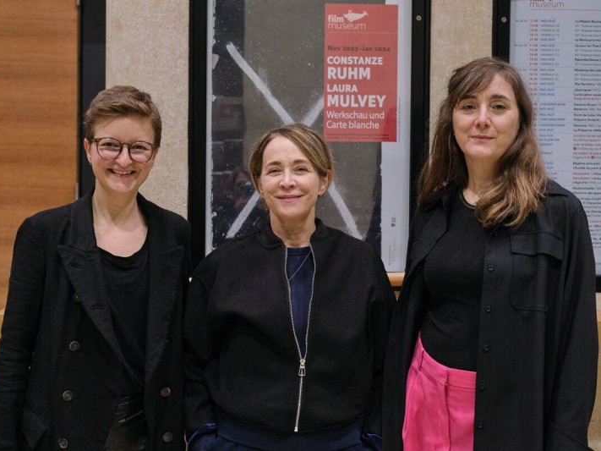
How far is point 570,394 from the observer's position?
6.10 feet

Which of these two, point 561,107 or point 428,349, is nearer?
point 428,349

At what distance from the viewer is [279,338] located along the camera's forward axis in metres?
2.00

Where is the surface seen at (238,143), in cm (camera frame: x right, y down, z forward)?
(-30, -40, 333)

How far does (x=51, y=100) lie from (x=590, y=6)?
8.90 feet

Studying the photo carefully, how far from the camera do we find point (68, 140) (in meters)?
3.50

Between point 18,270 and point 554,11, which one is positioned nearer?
point 18,270

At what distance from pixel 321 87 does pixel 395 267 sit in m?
0.95

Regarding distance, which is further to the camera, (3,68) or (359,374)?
(3,68)

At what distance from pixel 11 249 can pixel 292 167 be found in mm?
2148

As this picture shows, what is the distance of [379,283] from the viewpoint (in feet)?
7.17

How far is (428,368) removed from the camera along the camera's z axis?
2033 mm

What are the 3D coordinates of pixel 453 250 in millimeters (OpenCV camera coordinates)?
(446, 71, 2023)

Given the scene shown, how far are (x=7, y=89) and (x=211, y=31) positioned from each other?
3.65 ft

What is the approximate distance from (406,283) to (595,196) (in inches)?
68.4

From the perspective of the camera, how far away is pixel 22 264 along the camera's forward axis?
1961 mm

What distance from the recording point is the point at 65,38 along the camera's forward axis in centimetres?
344

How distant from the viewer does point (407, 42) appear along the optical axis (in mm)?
3352

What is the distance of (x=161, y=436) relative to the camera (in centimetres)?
206

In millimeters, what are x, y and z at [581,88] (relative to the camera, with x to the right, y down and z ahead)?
(1368, -668, 3394)

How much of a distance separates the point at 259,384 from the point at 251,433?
144 millimetres
